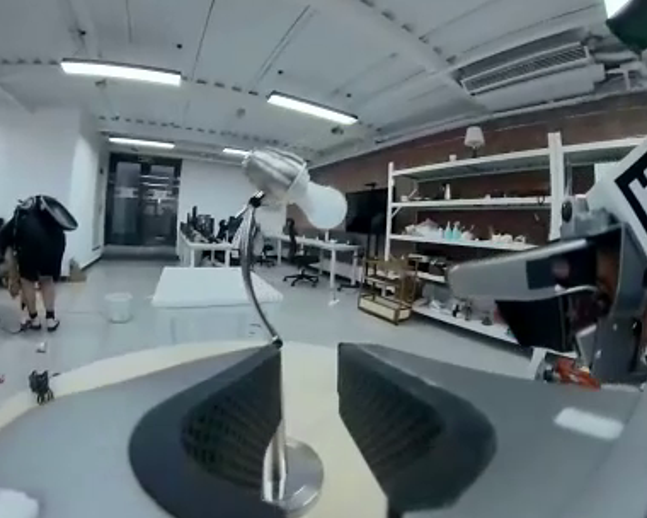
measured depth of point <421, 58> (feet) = 6.1
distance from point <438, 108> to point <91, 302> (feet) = 17.7
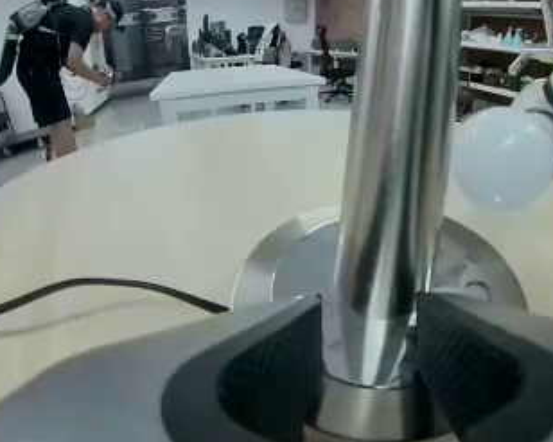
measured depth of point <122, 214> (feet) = 0.9
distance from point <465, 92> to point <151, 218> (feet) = 10.9
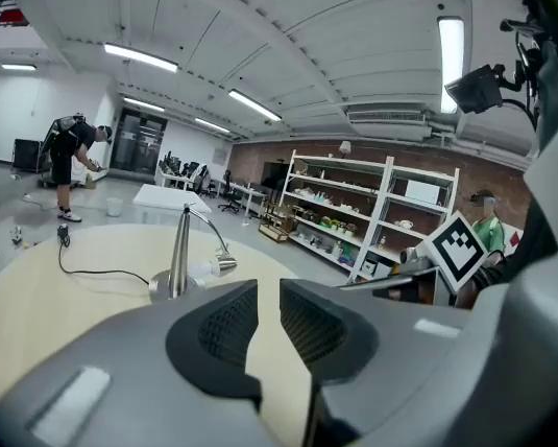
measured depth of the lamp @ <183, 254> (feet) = 1.1
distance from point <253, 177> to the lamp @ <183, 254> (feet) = 17.6
